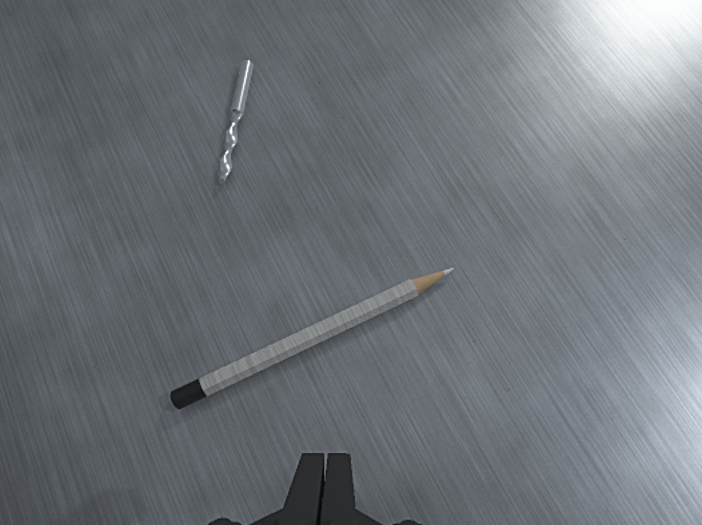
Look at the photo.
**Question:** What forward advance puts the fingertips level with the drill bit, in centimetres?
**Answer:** 17.1 centimeters

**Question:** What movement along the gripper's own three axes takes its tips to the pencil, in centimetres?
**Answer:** left 1.8 centimeters, up 0.0 centimeters, forward 10.2 centimeters

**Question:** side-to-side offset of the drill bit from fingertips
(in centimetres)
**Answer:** left 5.7 centimeters

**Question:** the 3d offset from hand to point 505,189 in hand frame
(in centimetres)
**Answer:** right 8.2 centimeters, up 6.3 centimeters, forward 15.2 centimeters

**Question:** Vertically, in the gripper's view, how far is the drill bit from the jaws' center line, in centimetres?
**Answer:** up 9.8 centimeters

